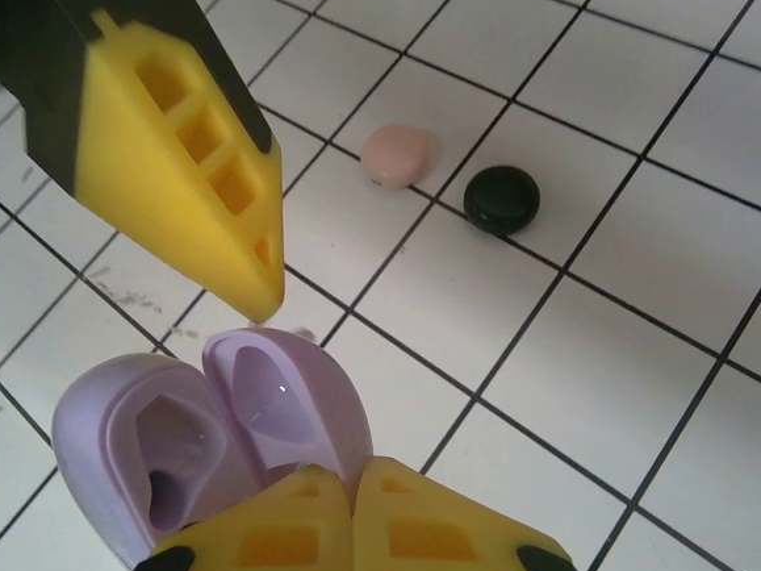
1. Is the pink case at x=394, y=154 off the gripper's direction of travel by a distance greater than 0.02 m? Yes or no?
yes
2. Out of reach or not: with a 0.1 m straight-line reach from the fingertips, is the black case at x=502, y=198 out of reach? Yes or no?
yes
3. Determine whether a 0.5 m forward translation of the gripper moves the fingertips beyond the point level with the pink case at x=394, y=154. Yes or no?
yes
